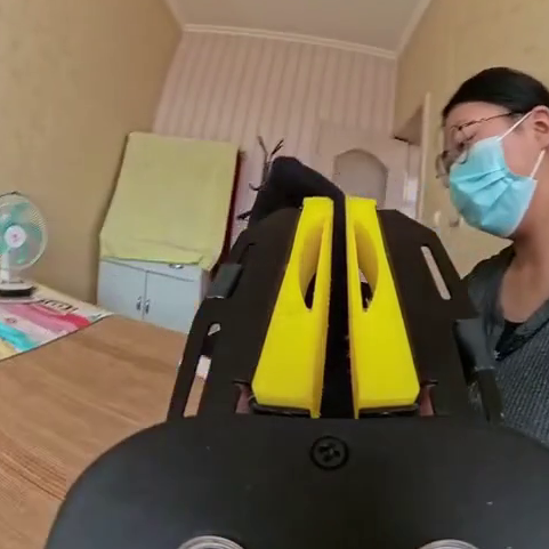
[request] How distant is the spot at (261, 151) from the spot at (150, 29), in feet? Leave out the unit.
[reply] 5.2
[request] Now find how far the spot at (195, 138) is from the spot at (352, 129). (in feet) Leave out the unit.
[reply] 4.9
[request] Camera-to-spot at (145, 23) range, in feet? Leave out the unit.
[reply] 7.1
